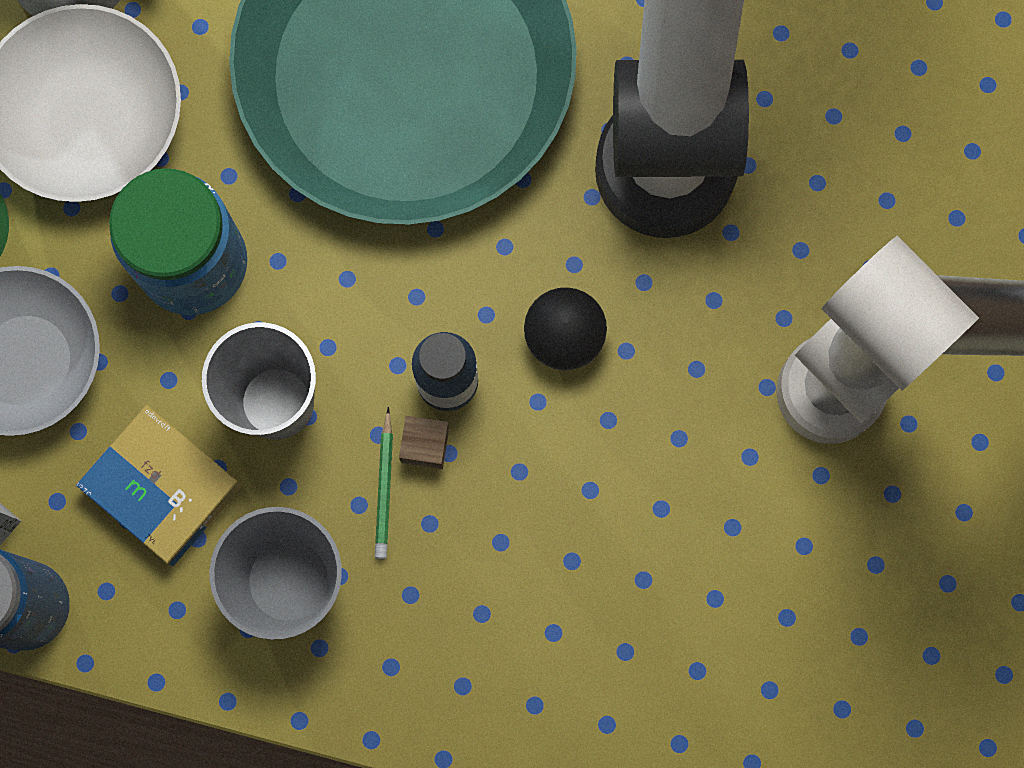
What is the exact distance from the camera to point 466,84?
1.440 m

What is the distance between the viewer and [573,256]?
142.4cm

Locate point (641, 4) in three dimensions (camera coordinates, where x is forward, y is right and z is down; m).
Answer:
(1.454, 0.093, -0.272)

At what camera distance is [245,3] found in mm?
1409

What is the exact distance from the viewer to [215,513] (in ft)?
4.538

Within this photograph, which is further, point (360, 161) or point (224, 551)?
point (360, 161)

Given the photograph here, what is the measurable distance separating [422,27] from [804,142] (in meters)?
0.284

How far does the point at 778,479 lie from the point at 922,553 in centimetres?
11.0

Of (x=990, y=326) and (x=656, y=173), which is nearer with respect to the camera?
(x=990, y=326)

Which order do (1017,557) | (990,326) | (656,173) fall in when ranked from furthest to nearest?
(1017,557) → (656,173) → (990,326)

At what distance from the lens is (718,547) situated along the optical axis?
4.559 feet

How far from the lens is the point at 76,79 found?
1.441 metres

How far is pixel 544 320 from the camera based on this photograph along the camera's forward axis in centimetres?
136.2

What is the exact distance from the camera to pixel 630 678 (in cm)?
137.5

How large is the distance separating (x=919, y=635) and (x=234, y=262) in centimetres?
52.9

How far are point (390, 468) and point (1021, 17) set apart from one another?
0.554m

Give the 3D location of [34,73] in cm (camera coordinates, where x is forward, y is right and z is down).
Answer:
(143.2, -33.7, -21.9)
